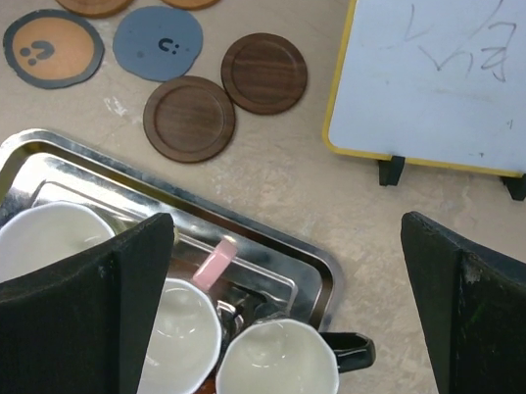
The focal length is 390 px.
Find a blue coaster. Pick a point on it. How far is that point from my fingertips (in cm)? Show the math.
Where the fingertips would meet: pixel (286, 219), depth ≈ 15.0 cm
Blue coaster: pixel (158, 41), depth ≈ 39.5 cm
Forward = object depth − fingertip depth = 39.5 − 15.0 = 24.5 cm
Right of the fingertips ≈ -13.5 cm
Down from the fingertips ≈ -15.7 cm
Straight-line distance = √(forward² + right² + down²) = √(24.5² + (-13.5)² + (-15.7)²) = 32.1 cm
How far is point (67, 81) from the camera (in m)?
0.376
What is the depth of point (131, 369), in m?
0.111
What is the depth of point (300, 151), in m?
0.403
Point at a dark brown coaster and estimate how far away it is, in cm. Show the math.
Pixel: (264, 68)
Edges: (221, 73), (307, 73)
Span in pixels = 307 − 221 = 86 px
Real span ≈ 9.0 cm
Distance from the camera = focal length × real span / span in pixels = 390 × 9.0 / 86 = 40.8 cm
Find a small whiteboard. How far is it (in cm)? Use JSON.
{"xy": [466, 66], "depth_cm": 35.4}
